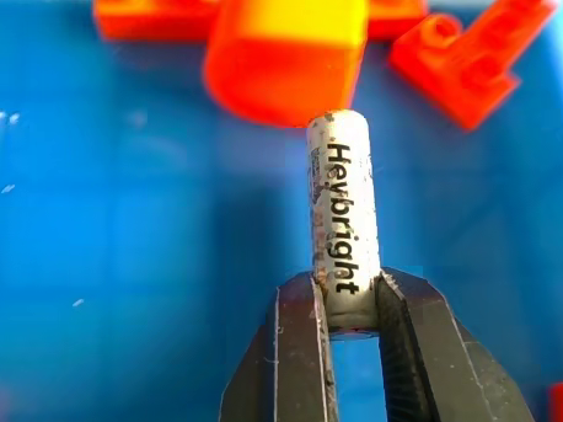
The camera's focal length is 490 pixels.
required jaw opening for the battery at pixel <347, 266> (centimetres): 1.3
the battery at pixel <347, 266> range from camera (centimetres): 9.2
